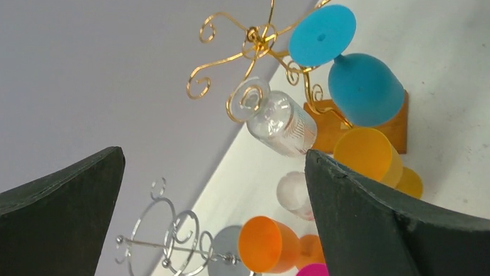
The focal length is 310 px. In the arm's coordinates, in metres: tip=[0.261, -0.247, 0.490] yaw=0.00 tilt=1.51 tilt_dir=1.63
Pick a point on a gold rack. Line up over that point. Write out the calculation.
Gold rack: at (262, 36)
Where the gripper would land: (435, 272)
Gap right in the image ≈ -0.060 m
Gap up in the image ≈ 0.266 m
Image right, in the arm's axes = (cos(yaw), sin(yaw)) = (cos(0.00), sin(0.00)) = (1.000, 0.000)
Image up, in the arm's axes = (-sin(yaw), cos(yaw)) = (0.000, 1.000)
Move = gap right × image right + gap up × image up = -0.060 × (1.000, 0.000) + 0.266 × (0.000, 1.000) = (-0.060, 0.266) m
Target = tip + move = (0.261, -0.247) + (-0.060, 0.266) = (0.201, 0.019) m
Distance to move = √((-0.060)² + 0.266²) = 0.273 m
Lined up to begin with (within 0.02 m)? 0.273 ≥ 0.02, so no
